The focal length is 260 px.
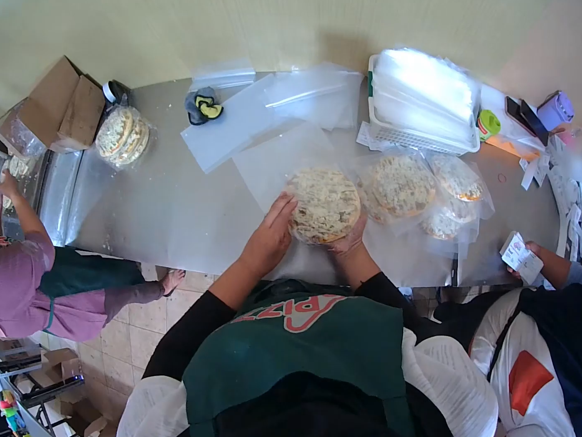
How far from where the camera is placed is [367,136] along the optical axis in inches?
24.44

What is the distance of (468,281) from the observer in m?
0.538

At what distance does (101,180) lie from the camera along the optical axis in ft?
2.142

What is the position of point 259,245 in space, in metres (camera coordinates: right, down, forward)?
(-0.051, 0.043, 0.406)

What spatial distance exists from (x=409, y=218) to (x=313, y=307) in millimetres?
382

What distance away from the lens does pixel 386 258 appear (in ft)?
1.823

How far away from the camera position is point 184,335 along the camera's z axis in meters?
0.366

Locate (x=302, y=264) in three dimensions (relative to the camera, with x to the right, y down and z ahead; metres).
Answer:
(0.031, 0.120, 0.659)

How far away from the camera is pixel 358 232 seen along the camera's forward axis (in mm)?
460

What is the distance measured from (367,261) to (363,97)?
47.6 cm

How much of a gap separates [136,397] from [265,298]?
30.4 cm

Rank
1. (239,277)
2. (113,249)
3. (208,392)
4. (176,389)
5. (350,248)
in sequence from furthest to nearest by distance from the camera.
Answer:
(113,249), (350,248), (239,277), (176,389), (208,392)

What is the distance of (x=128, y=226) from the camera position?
61.9cm

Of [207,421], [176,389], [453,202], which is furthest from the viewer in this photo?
[453,202]

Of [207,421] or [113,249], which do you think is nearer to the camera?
[207,421]

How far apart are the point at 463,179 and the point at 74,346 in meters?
2.545

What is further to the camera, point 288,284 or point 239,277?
point 288,284

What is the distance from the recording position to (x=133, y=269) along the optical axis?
87.1 centimetres

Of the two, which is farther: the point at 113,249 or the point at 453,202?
the point at 113,249

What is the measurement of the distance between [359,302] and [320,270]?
0.336 metres

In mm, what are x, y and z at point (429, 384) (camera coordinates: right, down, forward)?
(127, 148, 167)

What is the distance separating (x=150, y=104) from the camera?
690 mm

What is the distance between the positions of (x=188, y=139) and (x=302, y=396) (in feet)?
2.206
